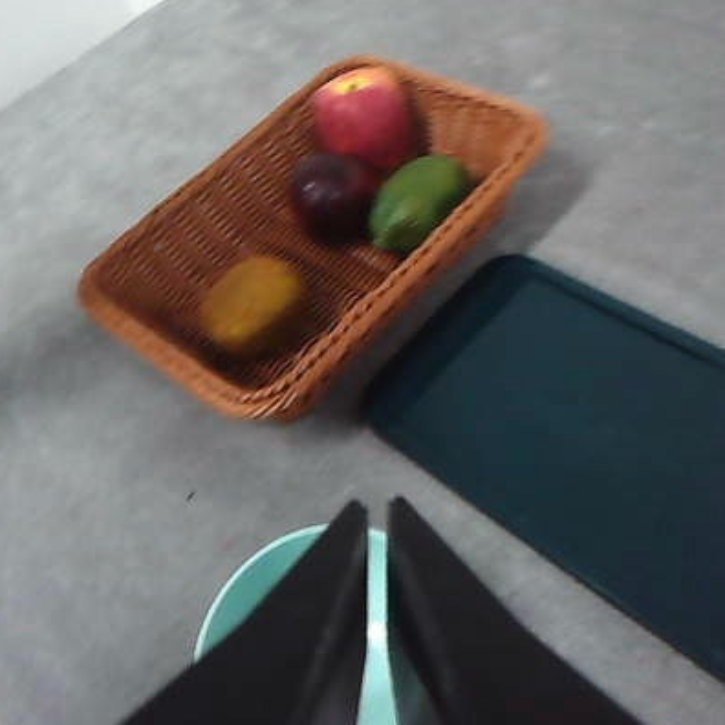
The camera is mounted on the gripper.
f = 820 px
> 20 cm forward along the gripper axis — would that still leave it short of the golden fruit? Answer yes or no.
Yes.
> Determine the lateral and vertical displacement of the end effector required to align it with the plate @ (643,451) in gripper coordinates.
You'd move 15 cm to the right and 15 cm down.
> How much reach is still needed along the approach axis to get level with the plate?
29 cm from the fingertips.
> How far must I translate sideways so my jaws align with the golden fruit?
7 cm to the left, more or less.
